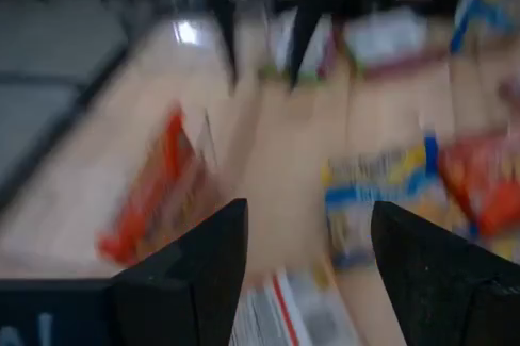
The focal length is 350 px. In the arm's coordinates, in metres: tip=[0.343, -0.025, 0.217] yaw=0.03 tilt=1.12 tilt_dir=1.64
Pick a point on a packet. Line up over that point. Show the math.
Packet: at (517, 177)
Spot straight below the gripper: below the picture
Offset right in the picture: about 0.203 m
Offset up in the picture: about 0.157 m
Picture right, in the arm's axes = (cos(yaw), sin(yaw)) = (cos(0.03), sin(0.03)) = (1.000, 0.030)
Picture up, in the arm's axes = (-sin(yaw), cos(yaw)) = (-0.030, 1.000)
Move = offset right * picture right + offset up * picture up = 0.203 * (1.000, 0.030) + 0.157 * (-0.030, 1.000) = (0.198, 0.163) m
Target = tip + move = (0.343, -0.025) + (0.198, 0.163) = (0.541, 0.138) m
Length of the move = sqrt(0.198^2 + 0.163^2) = 0.256 m
Lined up before moving (within 0.02 m)? 0.256 >= 0.02, so no
